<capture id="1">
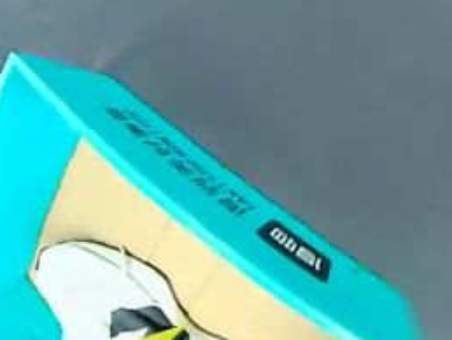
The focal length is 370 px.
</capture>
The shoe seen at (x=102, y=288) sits 31.7 cm from the camera.
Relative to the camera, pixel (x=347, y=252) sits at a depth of 30.5 cm.
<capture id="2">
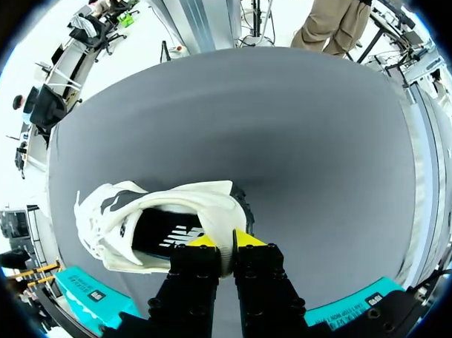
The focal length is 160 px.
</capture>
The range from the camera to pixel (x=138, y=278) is 27.6 cm.
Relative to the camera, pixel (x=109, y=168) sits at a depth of 31.4 cm.
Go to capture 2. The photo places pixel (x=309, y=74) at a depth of 27.5 cm.
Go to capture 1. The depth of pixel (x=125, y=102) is 33.3 cm.
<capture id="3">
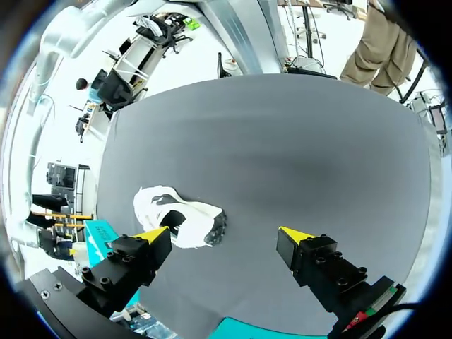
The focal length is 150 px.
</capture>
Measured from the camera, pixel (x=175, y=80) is 171.5 cm away.
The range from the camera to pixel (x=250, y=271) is 26.6 cm.
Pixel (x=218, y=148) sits 34.4 cm from the camera.
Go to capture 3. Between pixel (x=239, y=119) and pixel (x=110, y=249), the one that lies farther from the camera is pixel (x=110, y=249).
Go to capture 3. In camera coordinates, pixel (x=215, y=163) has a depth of 34.2 cm.
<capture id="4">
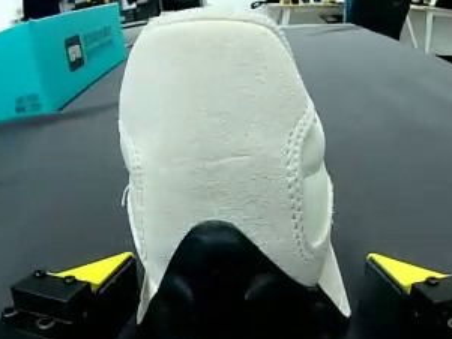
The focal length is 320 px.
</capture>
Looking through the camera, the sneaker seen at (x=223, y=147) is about 8.2 cm away.
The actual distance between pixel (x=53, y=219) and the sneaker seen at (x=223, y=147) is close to 17.8 cm.
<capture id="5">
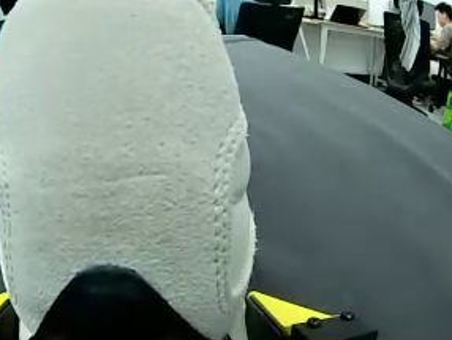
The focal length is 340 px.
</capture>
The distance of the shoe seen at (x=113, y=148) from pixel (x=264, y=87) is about 40.1 cm.
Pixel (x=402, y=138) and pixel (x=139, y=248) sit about 33.2 cm from each other.
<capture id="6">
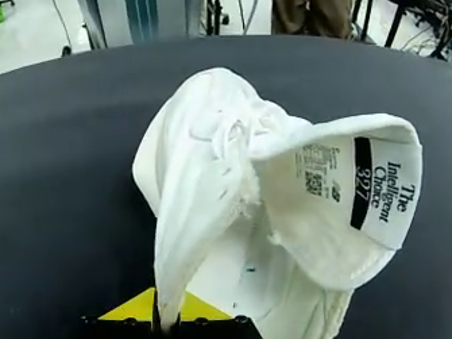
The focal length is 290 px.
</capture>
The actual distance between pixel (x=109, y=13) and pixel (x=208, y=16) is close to 86.1 cm.
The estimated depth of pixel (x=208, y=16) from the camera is 133.8 cm.
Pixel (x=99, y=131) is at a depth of 27.7 cm.
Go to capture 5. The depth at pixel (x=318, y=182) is 23.1 cm.
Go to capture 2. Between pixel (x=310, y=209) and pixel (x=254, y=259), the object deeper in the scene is pixel (x=310, y=209).
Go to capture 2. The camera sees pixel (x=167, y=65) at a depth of 32.2 cm.
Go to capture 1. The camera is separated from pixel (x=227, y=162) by 33.8 cm.
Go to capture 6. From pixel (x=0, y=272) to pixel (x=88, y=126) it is 17.8 cm.
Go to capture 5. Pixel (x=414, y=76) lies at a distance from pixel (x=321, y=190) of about 274.7 cm.
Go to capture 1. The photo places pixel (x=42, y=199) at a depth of 39.5 cm.
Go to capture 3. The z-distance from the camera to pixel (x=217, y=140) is 34.9 cm.
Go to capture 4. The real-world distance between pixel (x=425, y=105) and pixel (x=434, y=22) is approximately 369.5 cm.
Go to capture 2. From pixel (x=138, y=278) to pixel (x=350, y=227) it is 50.6 cm.
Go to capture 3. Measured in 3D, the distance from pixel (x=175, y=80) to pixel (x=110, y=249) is 207.8 cm.
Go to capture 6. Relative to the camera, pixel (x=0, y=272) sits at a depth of 17.6 cm.
